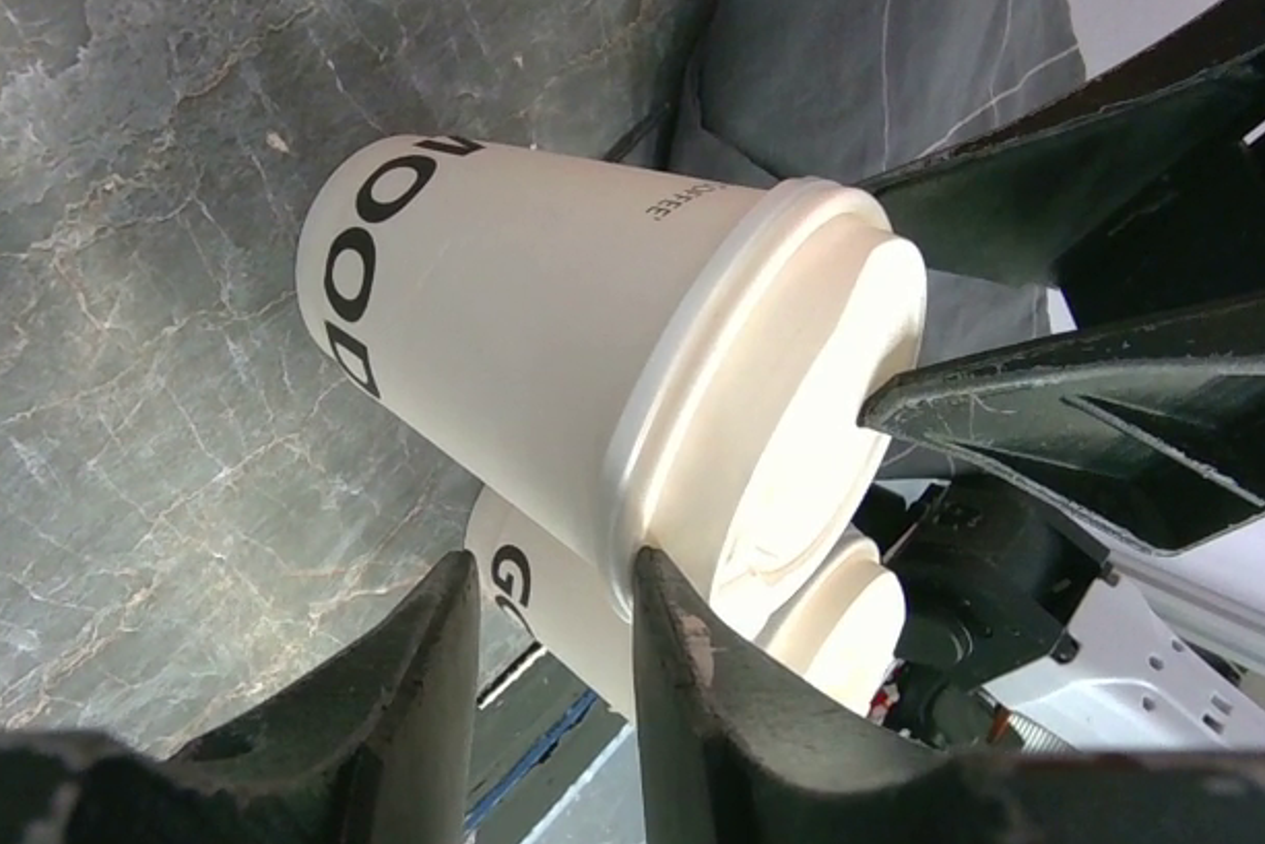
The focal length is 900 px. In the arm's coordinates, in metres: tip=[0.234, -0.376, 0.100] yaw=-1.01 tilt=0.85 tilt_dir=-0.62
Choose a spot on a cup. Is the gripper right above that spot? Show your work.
Cup: at (628, 329)
Spot straight below the gripper: (242, 375)
Offset right in the image ≈ 0.020 m
Offset up in the image ≈ 0.037 m
Image right, in the arm's axes = (cos(yaw), sin(yaw)) = (cos(-1.01), sin(-1.01)) = (0.532, -0.847)
Image up, in the arm's axes = (-sin(yaw), cos(yaw)) = (0.847, 0.532)
Move = offset right · image right + offset up · image up = 0.020 · (0.532, -0.847) + 0.037 · (0.847, 0.532) = (0.042, 0.003) m
Target = tip + move = (0.234, -0.376) + (0.042, 0.003) = (0.276, -0.373) m
Distance to move = √(0.042² + 0.003²) = 0.042 m
Lined up (within 0.02 m)? 0.042 ≥ 0.02, so no
